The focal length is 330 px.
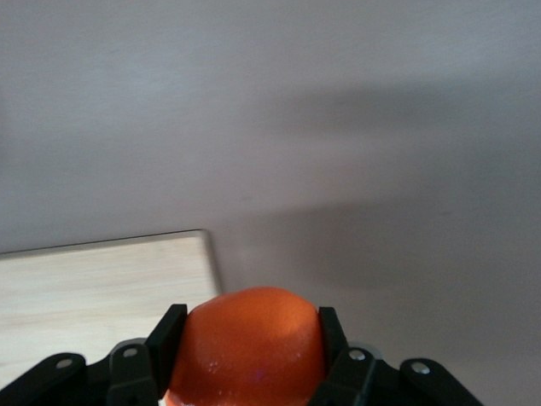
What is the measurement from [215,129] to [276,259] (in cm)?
12.3

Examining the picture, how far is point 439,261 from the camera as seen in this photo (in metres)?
0.292

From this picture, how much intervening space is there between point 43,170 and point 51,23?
110 millimetres

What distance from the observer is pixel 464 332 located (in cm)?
31.5

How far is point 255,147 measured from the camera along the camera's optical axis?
263mm

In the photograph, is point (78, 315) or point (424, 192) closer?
point (424, 192)

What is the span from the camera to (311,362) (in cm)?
13.2

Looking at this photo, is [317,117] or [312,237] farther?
[312,237]

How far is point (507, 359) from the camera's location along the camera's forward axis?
1.065 ft

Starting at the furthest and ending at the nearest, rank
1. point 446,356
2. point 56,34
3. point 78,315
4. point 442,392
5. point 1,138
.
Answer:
point 446,356, point 78,315, point 1,138, point 56,34, point 442,392

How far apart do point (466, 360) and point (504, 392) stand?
0.207 feet

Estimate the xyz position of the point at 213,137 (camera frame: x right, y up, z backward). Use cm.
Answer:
(-4.5, 5.1, -26.1)

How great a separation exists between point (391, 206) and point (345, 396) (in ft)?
0.704

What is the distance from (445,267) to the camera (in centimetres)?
29.4

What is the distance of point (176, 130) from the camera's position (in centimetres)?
25.9

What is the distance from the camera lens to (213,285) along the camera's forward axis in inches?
11.51

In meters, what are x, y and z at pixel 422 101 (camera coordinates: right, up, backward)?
(0.116, 0.077, -0.251)
